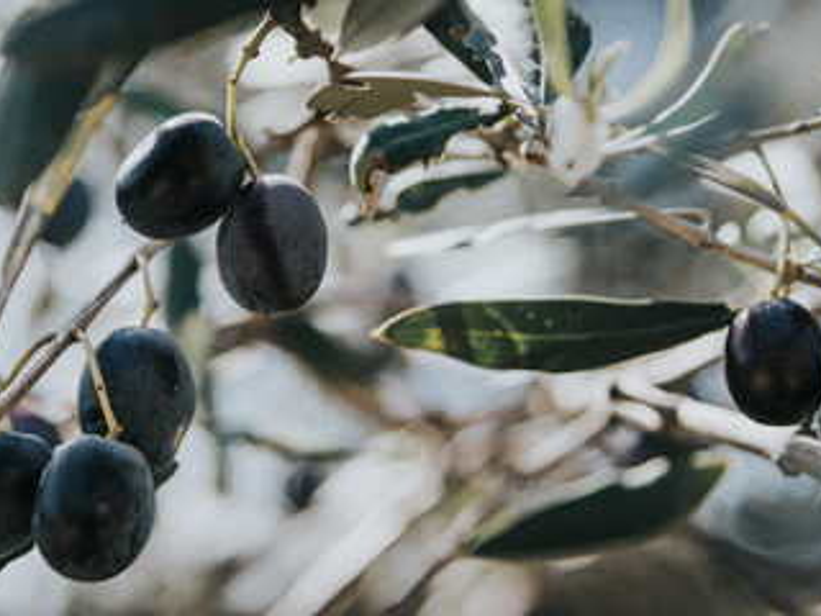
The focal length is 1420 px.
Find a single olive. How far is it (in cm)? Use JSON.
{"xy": [142, 391], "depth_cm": 19.8}
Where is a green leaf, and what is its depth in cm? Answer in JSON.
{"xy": [552, 329], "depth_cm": 21.9}
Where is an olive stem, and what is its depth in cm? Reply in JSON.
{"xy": [765, 260], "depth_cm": 21.7}
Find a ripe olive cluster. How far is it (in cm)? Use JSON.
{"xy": [75, 473], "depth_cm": 18.2}
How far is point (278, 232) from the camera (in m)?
0.198
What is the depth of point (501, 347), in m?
0.217
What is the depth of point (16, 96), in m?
0.163
